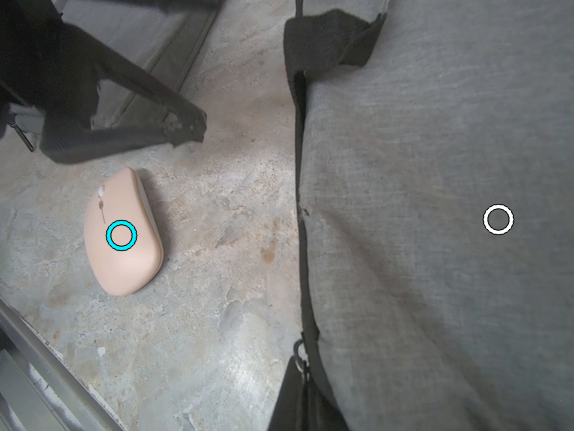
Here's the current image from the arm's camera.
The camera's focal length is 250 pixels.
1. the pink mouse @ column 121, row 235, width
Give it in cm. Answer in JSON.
{"result_cm": 6.0}
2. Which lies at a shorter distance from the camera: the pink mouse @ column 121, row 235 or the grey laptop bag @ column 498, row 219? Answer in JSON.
{"result": "grey laptop bag"}
